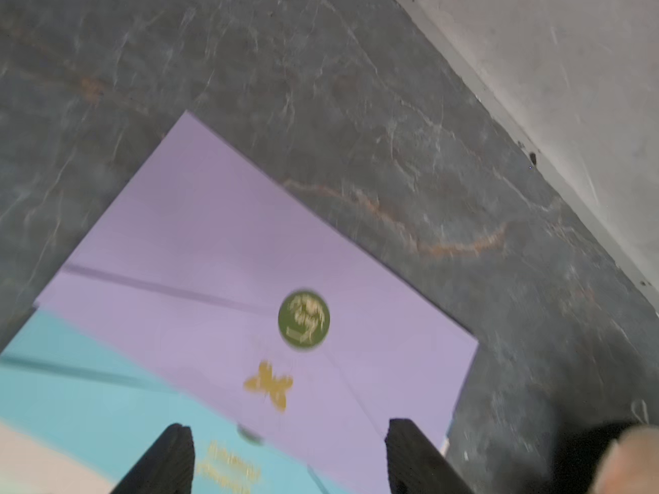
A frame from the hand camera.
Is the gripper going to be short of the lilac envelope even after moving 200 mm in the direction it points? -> No.
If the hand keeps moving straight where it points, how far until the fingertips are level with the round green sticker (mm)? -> 91 mm.
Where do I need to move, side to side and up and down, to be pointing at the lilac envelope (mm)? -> 20 mm to the left; 3 mm up.
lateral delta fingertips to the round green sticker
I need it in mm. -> 8 mm to the right.
